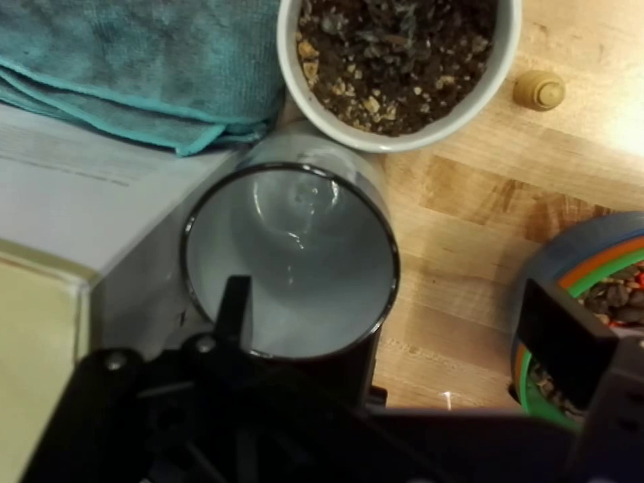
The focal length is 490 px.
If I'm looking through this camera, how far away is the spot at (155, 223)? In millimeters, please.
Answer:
Roughly 133mm.
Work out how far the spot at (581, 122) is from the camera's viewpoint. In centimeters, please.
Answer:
Looks like 21.8cm.
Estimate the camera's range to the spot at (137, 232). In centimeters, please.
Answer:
Around 12.5cm.
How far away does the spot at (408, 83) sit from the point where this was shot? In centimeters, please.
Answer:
The depth is 19.5cm.
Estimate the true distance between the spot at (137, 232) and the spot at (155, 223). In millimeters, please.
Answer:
9mm or so.
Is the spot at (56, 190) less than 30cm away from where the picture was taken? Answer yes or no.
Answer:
yes
